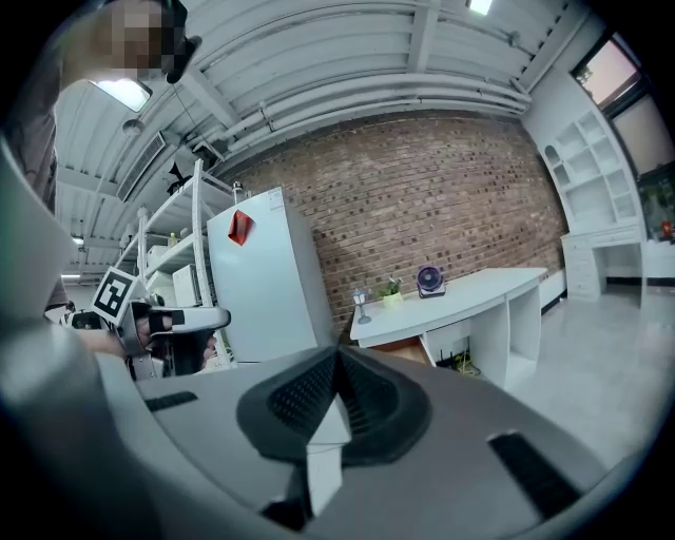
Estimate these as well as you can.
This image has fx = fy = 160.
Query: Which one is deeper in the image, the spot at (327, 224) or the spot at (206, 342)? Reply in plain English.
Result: The spot at (327, 224) is more distant.
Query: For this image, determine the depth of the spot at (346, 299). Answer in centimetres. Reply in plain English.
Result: 127.7 cm, roughly.
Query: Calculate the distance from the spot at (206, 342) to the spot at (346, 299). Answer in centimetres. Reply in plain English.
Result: About 114.6 cm.
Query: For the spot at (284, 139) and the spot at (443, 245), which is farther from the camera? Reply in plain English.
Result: The more distant is the spot at (284, 139).
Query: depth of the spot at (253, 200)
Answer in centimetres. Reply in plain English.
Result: I'd estimate 72.2 cm.
